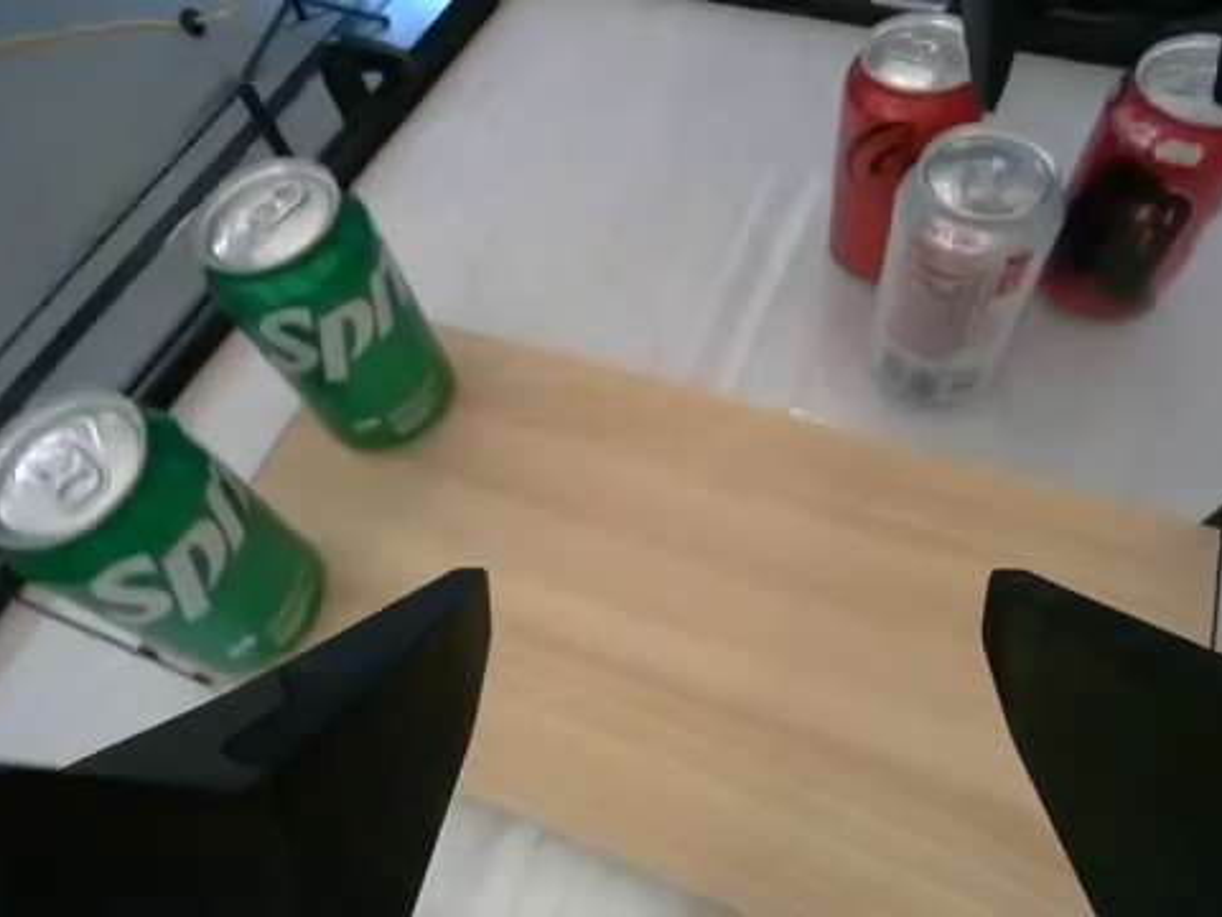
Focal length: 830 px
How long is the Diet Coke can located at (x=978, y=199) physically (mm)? 131 mm
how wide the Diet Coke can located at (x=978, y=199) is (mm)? 63 mm
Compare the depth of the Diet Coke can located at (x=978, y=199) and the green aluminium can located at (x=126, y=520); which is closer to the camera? The green aluminium can
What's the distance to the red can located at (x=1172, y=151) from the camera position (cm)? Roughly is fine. 35 cm
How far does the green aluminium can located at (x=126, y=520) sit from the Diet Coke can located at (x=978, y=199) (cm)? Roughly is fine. 33 cm
